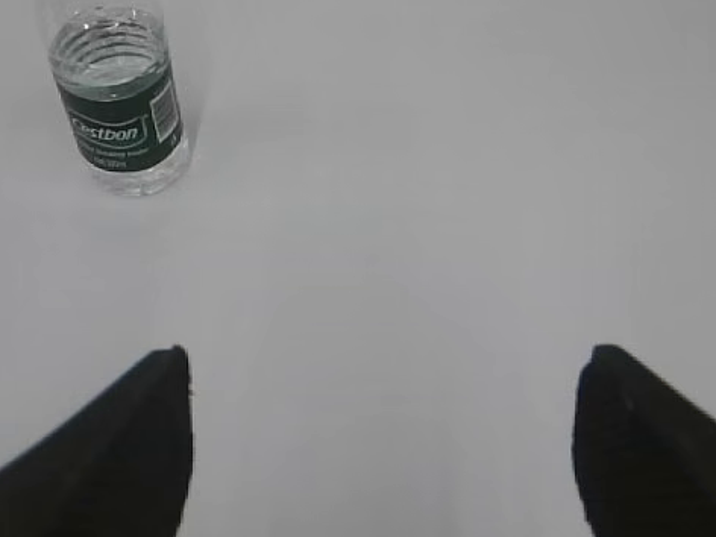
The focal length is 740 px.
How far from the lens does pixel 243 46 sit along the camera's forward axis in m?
0.520

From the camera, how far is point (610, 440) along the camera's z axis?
0.102m

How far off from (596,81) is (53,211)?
36.8 cm

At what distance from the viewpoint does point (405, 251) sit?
0.427 metres

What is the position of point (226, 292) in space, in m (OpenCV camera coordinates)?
(-0.071, 0.012, 0.406)

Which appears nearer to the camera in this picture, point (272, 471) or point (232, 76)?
point (272, 471)

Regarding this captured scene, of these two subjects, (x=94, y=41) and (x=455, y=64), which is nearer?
(x=94, y=41)

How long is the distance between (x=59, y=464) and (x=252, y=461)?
0.919 feet

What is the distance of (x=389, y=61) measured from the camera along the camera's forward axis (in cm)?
52.0

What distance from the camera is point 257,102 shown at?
0.490 metres

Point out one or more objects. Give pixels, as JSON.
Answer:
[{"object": "Yibao mineral water", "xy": [113, 62]}]

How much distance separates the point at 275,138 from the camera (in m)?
0.472

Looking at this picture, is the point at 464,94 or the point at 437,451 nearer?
the point at 437,451

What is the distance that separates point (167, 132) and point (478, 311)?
19.7 centimetres

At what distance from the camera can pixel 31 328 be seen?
38.8cm

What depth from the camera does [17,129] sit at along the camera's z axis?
1.523 feet

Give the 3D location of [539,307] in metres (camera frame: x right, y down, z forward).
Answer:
(0.100, 0.021, 0.408)
